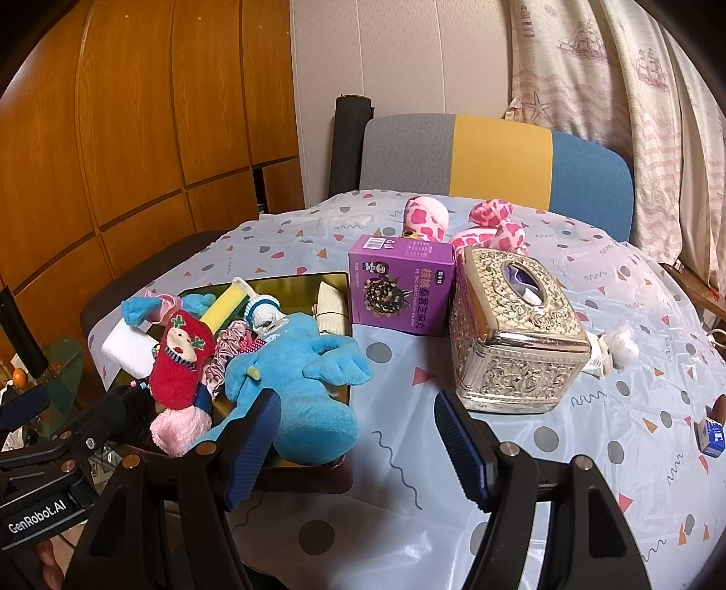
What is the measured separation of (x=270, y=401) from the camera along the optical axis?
10.6cm

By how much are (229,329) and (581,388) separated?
1.351 feet

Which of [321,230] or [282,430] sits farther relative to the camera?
[321,230]

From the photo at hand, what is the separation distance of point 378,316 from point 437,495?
222 millimetres

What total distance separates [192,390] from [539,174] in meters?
1.096

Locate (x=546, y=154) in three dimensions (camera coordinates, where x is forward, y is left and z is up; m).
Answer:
(0.687, -0.668, 0.572)

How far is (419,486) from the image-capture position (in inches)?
7.55

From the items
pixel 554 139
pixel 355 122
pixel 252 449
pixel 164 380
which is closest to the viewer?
pixel 252 449

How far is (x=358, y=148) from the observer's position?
1.086m

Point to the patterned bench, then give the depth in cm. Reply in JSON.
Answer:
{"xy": [567, 454], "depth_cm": 19.0}

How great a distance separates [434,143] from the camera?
87.1cm

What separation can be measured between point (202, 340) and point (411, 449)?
0.715ft

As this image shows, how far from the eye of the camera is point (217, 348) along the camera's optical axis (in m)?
0.244

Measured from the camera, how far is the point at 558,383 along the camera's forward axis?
202 mm

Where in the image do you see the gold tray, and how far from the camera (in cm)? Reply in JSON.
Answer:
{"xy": [291, 283], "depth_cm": 39.0}

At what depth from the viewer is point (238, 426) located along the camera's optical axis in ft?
0.277

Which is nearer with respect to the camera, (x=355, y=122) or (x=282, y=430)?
(x=282, y=430)

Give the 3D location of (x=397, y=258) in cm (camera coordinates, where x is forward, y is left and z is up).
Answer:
(29.5, -4.4, 6.3)

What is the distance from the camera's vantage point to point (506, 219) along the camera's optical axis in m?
0.365
